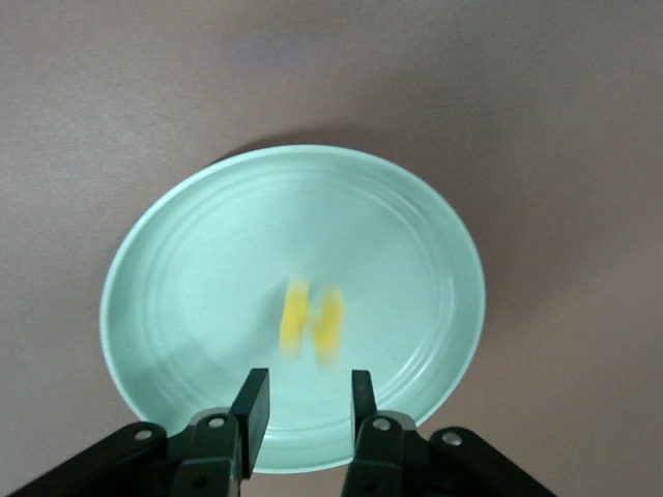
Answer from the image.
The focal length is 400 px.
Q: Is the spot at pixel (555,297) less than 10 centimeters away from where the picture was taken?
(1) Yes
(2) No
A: 2
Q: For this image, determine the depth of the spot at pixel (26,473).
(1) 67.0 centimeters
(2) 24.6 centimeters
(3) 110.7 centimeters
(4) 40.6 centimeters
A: 2
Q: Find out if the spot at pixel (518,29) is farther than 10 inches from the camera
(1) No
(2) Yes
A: 1
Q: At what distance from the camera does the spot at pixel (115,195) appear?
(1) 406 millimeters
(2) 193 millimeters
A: 2
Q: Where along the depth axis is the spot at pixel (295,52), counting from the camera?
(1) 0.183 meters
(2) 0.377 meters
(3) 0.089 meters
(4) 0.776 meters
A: 1
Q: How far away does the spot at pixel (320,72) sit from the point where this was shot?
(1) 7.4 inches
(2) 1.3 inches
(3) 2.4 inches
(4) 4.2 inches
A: 1
